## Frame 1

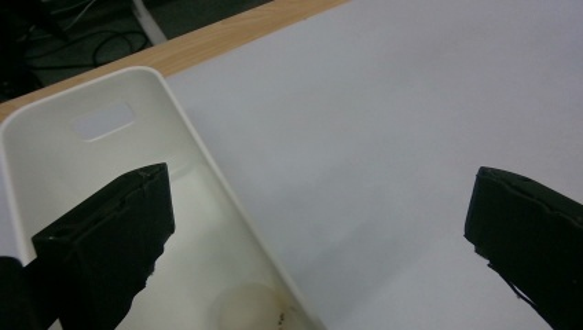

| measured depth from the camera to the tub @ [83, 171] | 0.23 m |
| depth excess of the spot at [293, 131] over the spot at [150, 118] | 0.06 m |
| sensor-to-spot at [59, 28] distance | 1.38 m |
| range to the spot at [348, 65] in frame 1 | 0.34 m |
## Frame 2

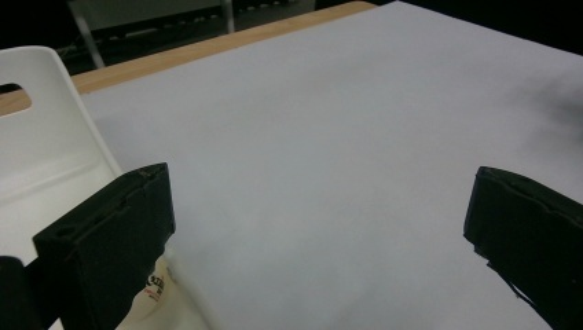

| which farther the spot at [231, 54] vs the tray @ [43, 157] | the spot at [231, 54] |
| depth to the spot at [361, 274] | 0.20 m |
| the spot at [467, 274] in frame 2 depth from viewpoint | 0.20 m |
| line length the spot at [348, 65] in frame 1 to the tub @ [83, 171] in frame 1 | 0.28 m |
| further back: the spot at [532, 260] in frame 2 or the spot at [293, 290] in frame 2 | the spot at [293, 290] in frame 2 |
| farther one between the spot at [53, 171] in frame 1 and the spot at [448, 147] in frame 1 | the spot at [448, 147] in frame 1 |
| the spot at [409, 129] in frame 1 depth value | 0.29 m |
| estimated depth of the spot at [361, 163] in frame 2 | 0.27 m |
